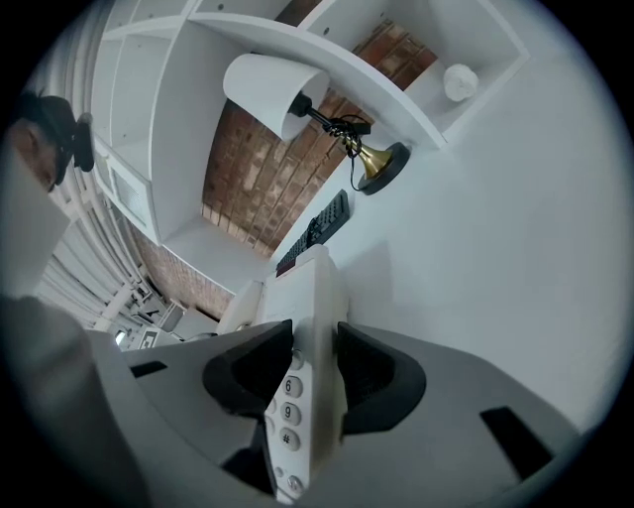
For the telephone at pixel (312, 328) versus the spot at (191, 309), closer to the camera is the telephone at pixel (312, 328).
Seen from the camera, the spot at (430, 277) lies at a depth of one hundred six millimetres.
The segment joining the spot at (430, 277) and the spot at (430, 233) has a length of forty-six millimetres.
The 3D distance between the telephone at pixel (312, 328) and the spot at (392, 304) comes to eighty millimetres.
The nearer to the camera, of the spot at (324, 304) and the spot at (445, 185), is the spot at (324, 304).
